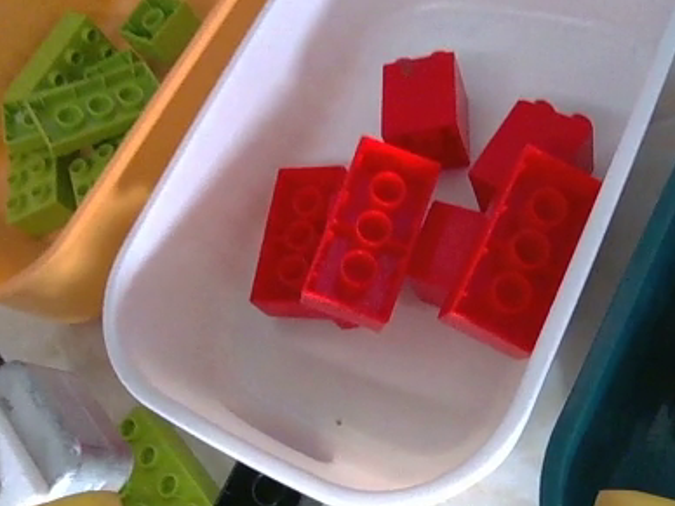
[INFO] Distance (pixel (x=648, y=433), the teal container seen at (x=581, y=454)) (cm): 5
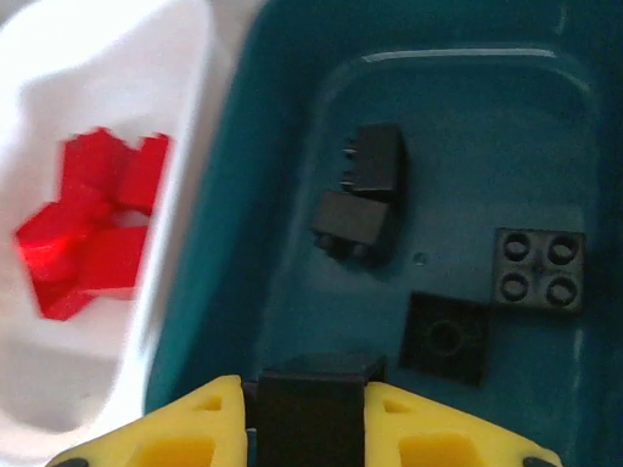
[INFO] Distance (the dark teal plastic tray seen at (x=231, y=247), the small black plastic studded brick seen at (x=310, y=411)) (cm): 14
